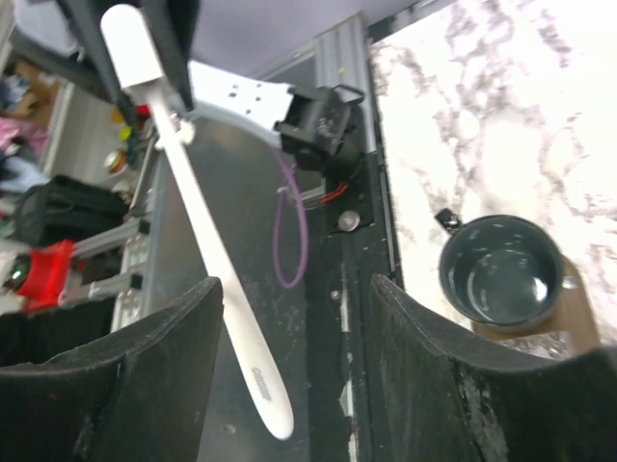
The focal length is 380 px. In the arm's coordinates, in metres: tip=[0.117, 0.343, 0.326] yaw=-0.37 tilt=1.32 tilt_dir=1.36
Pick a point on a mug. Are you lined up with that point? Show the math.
Mug: pixel (499, 262)
Spot straight below the gripper: (465, 351)
Error right in the picture ≈ 0.053 m
Error up in the picture ≈ 0.077 m
Picture right, in the arm's axes = (cos(yaw), sin(yaw)) = (cos(-0.37), sin(-0.37)) = (0.932, -0.362)
Picture up, in the arm's axes = (-sin(yaw), cos(yaw)) = (0.362, 0.932)
Move = error right × picture right + error up × picture up = 0.053 × (0.932, -0.362) + 0.077 × (0.362, 0.932) = (0.077, 0.053) m
Target = tip + move = (0.117, 0.343) + (0.077, 0.053) = (0.194, 0.396) m
Distance to move = √(0.077² + 0.053²) = 0.093 m
Lined up (within 0.02 m)? 0.093 ≥ 0.02, so no
